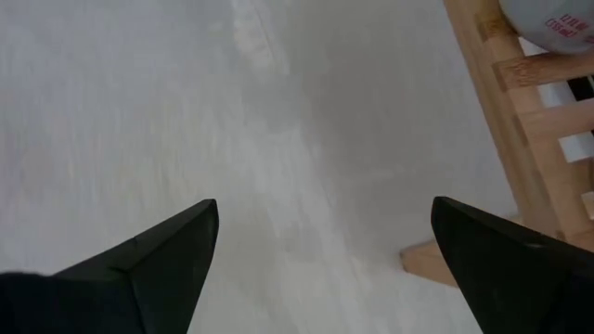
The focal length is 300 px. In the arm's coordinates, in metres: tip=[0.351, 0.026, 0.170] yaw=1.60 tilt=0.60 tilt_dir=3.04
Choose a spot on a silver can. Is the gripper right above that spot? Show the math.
Silver can: at (553, 22)
Where the gripper would land: (291, 231)
Error right in the picture ≈ 0.101 m
Error up in the picture ≈ 0.085 m
Picture right, in the arm's axes = (cos(yaw), sin(yaw)) = (cos(1.60), sin(1.60)) = (-0.029, 1.000)
Picture up, in the arm's axes = (-sin(yaw), cos(yaw)) = (-1.000, -0.029)
Move = error right * picture right + error up * picture up = 0.101 * (-0.029, 1.000) + 0.085 * (-1.000, -0.029) = (-0.088, 0.099) m
Target = tip + move = (0.351, 0.026) + (-0.088, 0.099) = (0.263, 0.125) m
Length of the move = sqrt((-0.088)^2 + 0.099^2) = 0.132 m
Lined up (within 0.02 m)? 0.132 >= 0.02, so no
